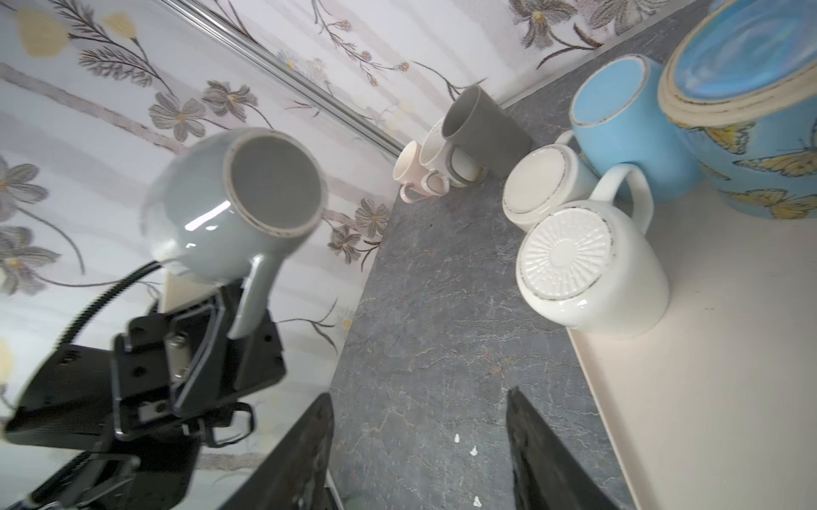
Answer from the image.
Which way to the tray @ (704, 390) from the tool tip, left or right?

right

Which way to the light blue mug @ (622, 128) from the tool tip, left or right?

right

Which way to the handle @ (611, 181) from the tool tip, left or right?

right

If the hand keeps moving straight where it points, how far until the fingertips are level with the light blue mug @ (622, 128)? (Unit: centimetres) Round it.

approx. 17 centimetres

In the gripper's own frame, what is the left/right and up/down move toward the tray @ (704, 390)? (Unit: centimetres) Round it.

19 centimetres right and 8 centimetres down

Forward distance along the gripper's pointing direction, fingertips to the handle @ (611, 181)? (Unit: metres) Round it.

approx. 0.16 metres

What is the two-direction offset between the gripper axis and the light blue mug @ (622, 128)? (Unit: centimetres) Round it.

15 centimetres right and 7 centimetres up

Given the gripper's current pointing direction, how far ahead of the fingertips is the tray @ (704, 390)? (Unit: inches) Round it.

approx. 3 inches

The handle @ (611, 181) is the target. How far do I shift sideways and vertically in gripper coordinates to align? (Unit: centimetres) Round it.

15 centimetres right and 3 centimetres up

